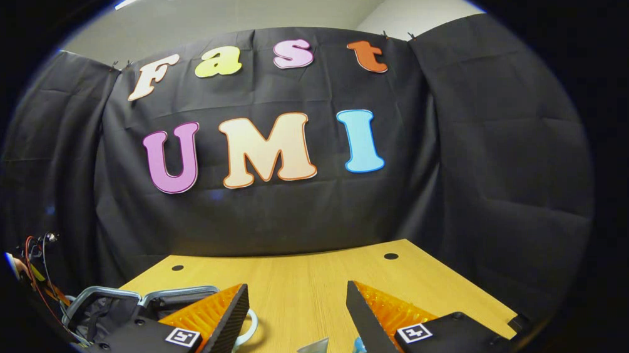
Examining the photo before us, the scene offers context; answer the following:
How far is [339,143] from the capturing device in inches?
32.44

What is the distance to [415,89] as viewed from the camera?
94.3cm

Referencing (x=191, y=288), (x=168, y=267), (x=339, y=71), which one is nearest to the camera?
(x=191, y=288)

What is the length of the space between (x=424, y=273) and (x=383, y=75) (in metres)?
1.048

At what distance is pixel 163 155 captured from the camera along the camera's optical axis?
72.4 cm

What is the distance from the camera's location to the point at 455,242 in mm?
809

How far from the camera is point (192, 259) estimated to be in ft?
2.319

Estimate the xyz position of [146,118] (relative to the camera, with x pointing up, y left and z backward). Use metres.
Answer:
(0.372, 0.828, -0.723)

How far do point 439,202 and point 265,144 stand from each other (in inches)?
35.40

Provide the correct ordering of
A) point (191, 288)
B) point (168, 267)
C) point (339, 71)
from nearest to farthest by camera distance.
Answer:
point (191, 288)
point (168, 267)
point (339, 71)

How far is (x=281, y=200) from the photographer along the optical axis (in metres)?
0.772

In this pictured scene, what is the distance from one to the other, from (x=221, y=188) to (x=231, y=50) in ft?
2.757

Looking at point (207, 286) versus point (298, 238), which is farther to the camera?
point (298, 238)

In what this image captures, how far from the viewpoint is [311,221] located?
0.783 m

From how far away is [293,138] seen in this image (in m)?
0.800

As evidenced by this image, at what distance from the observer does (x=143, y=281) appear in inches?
17.85

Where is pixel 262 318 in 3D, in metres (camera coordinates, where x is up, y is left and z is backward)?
(-0.396, 0.121, -0.368)

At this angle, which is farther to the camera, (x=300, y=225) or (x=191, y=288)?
(x=300, y=225)

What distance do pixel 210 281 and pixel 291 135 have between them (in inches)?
27.51

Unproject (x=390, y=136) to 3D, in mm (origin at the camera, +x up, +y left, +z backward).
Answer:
(214, -349, -873)

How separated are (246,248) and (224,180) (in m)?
0.339

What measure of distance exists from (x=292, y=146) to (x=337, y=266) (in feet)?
1.794

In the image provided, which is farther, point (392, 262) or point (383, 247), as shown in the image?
point (383, 247)
